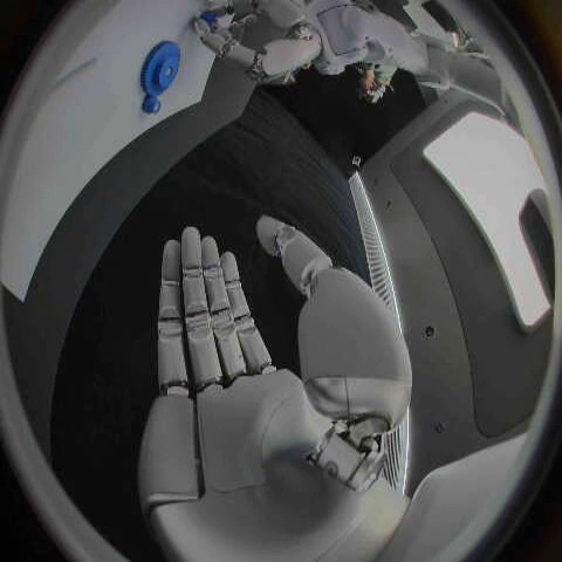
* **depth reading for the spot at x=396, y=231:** 6ft.
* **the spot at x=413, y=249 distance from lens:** 5ft.
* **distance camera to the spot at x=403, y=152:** 6ft.
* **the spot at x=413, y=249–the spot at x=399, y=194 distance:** 3ft.
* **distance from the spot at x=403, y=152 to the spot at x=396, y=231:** 4ft.
